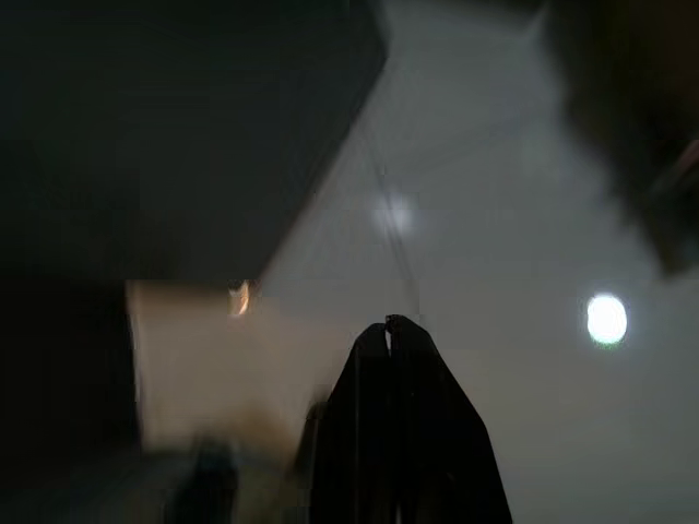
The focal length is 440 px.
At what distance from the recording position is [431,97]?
844mm

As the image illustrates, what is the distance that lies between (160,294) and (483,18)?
91.3cm

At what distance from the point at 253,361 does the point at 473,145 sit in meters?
0.59

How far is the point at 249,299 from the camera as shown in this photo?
0.91m

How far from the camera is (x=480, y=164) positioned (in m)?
0.80

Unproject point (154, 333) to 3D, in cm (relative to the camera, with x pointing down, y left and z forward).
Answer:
(17.2, 43.6, 98.2)

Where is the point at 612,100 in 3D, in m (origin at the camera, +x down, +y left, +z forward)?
(-0.288, -0.486, 0.794)

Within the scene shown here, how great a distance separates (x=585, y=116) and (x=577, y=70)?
3.56 inches

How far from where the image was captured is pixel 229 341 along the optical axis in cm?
90.8

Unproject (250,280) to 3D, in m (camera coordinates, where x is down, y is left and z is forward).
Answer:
(0.046, 0.198, 0.892)

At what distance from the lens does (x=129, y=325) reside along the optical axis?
1033mm

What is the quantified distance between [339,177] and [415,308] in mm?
311

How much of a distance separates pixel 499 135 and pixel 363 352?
0.81 metres

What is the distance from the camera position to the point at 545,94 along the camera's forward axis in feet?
2.65

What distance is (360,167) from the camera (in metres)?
0.86

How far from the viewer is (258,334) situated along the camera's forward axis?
88.4cm

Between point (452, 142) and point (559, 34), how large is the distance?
0.29m

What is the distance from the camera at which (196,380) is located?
2.976ft
